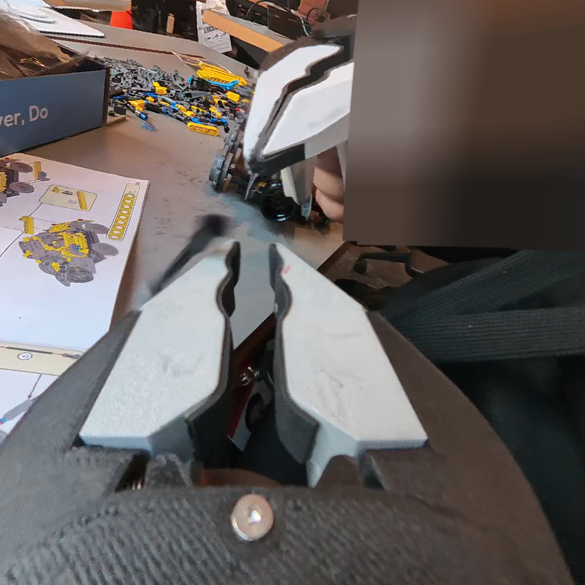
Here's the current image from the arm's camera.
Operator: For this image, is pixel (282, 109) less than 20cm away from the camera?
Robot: Yes.
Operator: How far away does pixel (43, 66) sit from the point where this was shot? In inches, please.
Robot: 10.1in.
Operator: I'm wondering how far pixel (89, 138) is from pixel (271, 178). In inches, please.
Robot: 7.3in.
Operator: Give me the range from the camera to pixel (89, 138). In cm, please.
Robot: 30.2cm.
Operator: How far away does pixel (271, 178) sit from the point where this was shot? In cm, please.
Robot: 28.4cm.
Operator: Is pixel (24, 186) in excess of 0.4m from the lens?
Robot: No.
